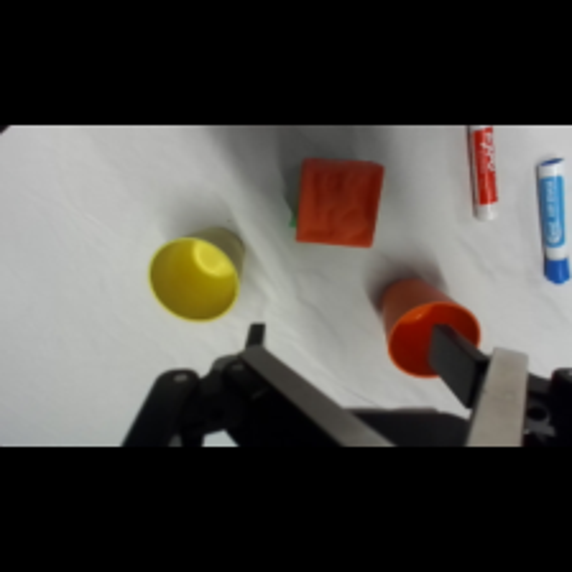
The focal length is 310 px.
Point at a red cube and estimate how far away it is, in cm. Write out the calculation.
Location: (340, 200)
Edges: (336, 243), (342, 161)
Size in the image = √((342 - 336)² + (243 - 161)²) = 82 px
Physical size ≈ 5.5 cm
Distance = focal length × physical size / size in the image = 310 × 5.5 / 82 = 20.8 cm
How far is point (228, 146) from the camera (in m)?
0.299
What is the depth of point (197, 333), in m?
0.384
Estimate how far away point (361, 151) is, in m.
0.294
